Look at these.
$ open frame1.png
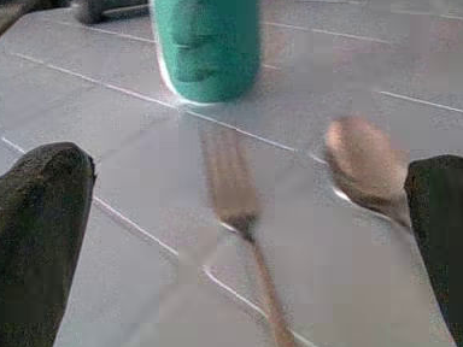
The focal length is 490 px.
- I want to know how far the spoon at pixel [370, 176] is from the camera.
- It's roughly 245 millimetres from the lens.
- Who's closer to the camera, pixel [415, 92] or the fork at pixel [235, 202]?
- The fork at pixel [235, 202] is closer.
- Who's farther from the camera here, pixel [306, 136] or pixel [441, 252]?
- It would be pixel [306, 136].
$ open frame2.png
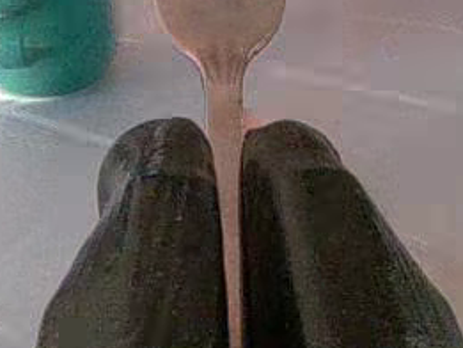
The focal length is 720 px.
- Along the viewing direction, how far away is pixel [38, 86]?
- I'd say 336 millimetres.
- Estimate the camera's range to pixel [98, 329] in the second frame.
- Close to 62 millimetres.
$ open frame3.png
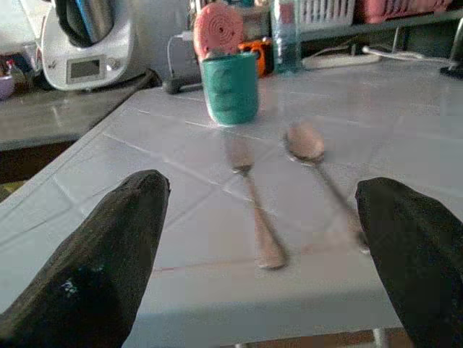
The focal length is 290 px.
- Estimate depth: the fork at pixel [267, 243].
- It's 199 millimetres away.
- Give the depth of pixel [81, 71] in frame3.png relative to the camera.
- Its depth is about 848 millimetres.
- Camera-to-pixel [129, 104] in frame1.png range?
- Roughly 363 millimetres from the viewpoint.
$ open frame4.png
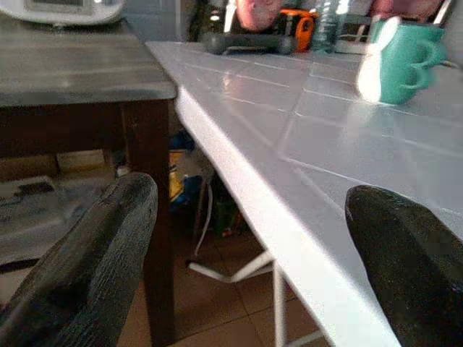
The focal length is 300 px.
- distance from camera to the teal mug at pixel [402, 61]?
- The depth is 333 millimetres.
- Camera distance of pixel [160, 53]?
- It's about 507 millimetres away.
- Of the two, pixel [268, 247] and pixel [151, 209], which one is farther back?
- That's pixel [268, 247].
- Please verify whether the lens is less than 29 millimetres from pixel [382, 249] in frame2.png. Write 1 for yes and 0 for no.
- 0
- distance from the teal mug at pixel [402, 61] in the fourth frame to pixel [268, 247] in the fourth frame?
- Looks like 281 millimetres.
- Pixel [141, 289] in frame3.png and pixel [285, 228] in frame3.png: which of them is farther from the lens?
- That's pixel [285, 228] in frame3.png.
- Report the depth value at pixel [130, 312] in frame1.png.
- Roughly 193 millimetres.
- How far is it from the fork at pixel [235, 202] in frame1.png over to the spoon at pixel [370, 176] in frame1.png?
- approx 67 millimetres
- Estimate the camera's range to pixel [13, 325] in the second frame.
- Estimated at 213 millimetres.
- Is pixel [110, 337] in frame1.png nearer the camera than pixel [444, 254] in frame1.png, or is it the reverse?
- Pretty sure it's pixel [444, 254] in frame1.png.
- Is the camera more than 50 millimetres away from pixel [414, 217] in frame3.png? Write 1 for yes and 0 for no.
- 1
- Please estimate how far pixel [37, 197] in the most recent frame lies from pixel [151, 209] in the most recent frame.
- Around 883 millimetres, point to point.
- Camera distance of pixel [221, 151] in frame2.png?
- Its depth is about 107 millimetres.
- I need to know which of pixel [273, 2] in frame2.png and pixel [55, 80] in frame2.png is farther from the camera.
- That's pixel [55, 80] in frame2.png.
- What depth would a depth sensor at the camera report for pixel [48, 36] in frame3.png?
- Roughly 886 millimetres.
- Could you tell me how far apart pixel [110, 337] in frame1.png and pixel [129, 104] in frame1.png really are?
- I get 215 millimetres.
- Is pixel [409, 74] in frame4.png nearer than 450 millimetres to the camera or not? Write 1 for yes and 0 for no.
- 1
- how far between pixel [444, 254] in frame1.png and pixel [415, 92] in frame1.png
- Approximately 281 millimetres.
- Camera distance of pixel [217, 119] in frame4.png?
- It's about 283 millimetres away.
